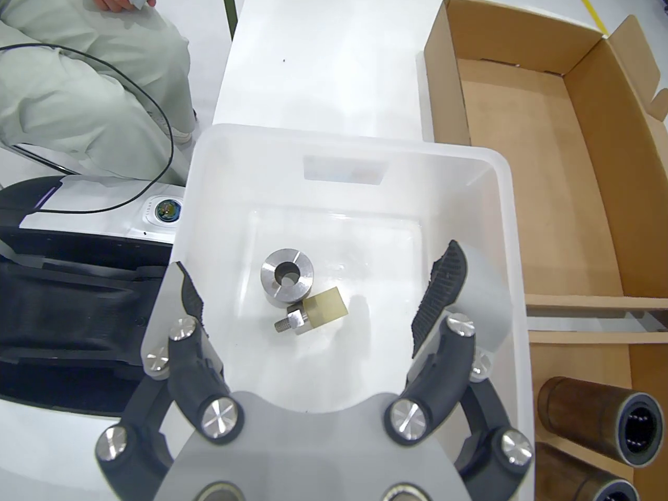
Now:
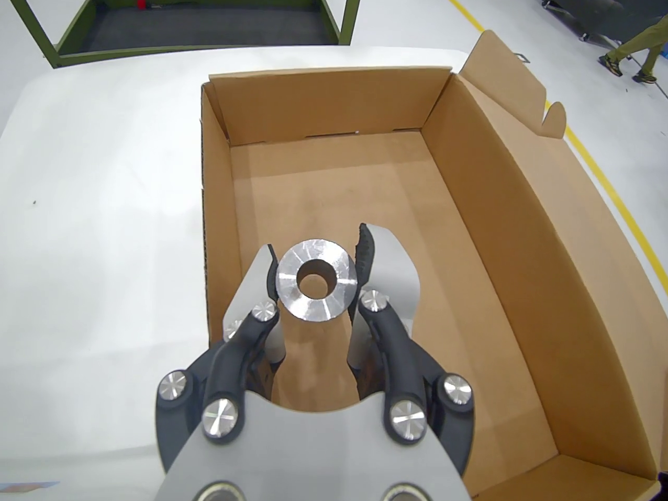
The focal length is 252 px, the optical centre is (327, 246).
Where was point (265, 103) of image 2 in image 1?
[472, 24]
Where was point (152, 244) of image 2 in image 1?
[376, 106]
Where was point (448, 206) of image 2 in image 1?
[578, 134]
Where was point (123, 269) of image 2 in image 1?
[358, 117]
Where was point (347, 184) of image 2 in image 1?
[509, 100]
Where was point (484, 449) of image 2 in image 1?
[581, 279]
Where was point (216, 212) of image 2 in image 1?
[451, 82]
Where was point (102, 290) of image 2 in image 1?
[345, 126]
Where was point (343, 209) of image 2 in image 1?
[505, 115]
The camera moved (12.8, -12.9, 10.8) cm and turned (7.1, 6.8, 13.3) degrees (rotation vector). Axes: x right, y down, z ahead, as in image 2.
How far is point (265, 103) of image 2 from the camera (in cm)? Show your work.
In image 1: (472, 24)
Lens distortion: too large to triangulate
Estimated depth ≈ 21.1 cm
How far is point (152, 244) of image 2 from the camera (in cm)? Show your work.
In image 1: (376, 106)
Lens distortion: small
Without the rotation = (376, 106) rotated by (-7.1, -6.8, -13.3) degrees = (316, 142)
Disparity in x = 316 - 152 = 164 px
Pixels from centre = 316 - 327 = -11 px
Depth = (focal length × move right - pixels from centre × move ahead) / disparity = (252 × 12.8 - (-11) × 10.8) / 164 = (3225.6 - (-118.8)) / 164 = 3344.4 / 164 = 20.4 cm
